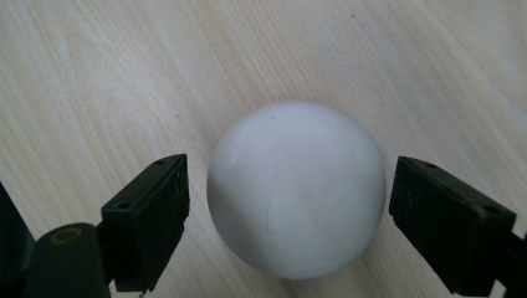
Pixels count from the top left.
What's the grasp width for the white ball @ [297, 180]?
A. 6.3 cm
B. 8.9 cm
A.
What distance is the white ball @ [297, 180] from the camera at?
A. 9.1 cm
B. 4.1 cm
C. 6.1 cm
A.
